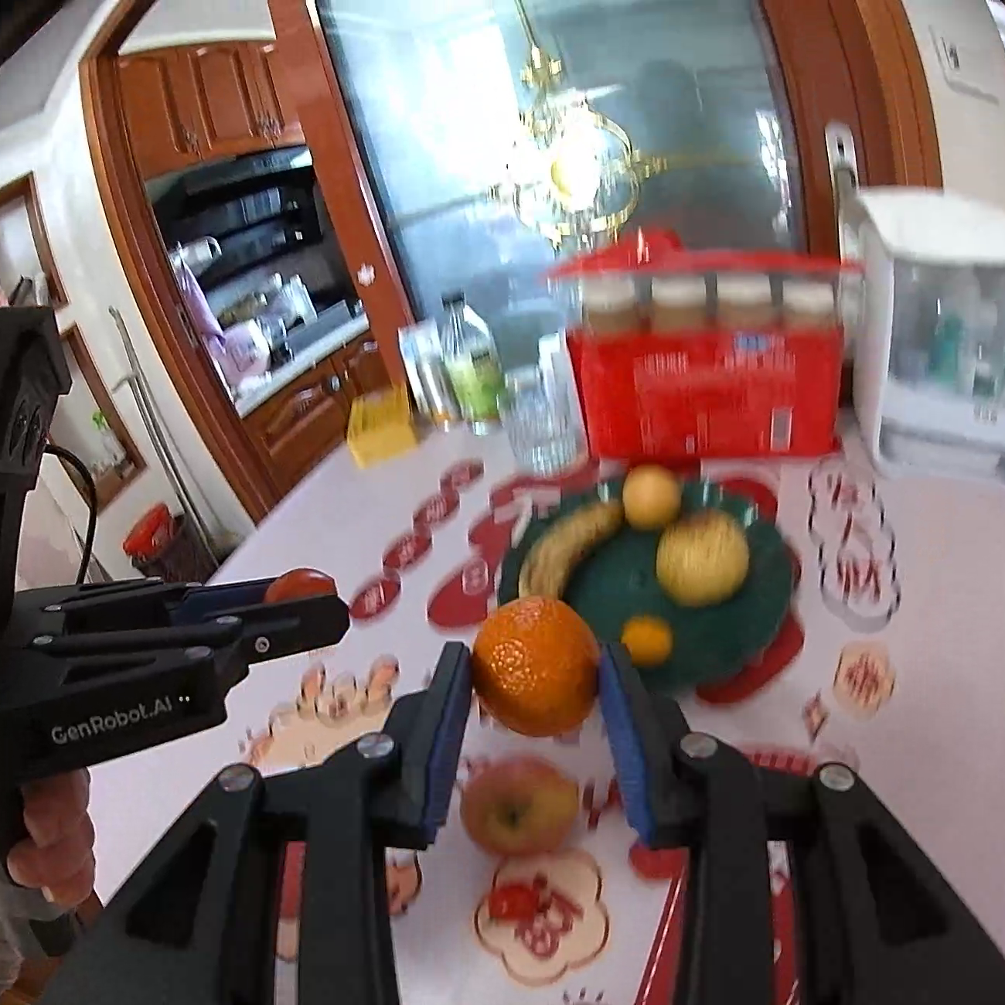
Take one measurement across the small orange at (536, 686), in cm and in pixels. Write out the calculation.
Real size ≈ 3.7 cm
Endpoints: (536, 597), (536, 736)
Size in pixels = 736 − 597 = 139 px
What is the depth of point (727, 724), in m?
0.27
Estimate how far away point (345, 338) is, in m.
1.54
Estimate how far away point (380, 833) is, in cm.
6.6
